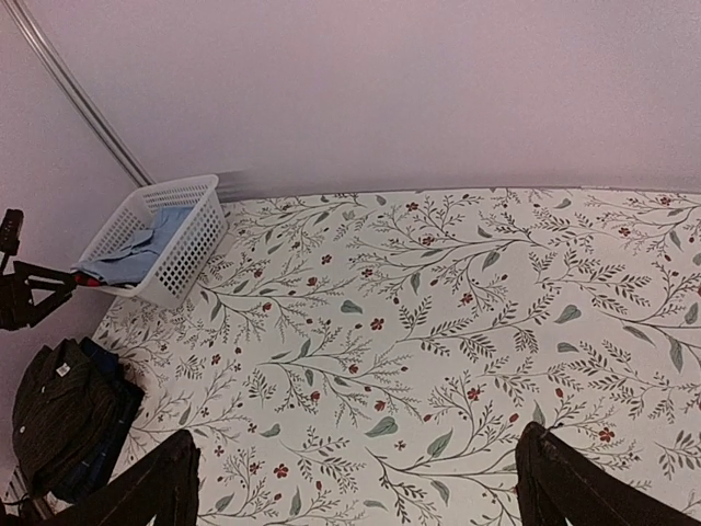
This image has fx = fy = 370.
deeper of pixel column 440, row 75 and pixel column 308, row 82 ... Pixel column 308, row 82.
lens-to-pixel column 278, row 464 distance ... 358 mm.
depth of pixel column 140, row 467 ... 69 mm.
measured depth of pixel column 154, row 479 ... 69 mm.
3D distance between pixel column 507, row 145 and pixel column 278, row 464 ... 482 mm.
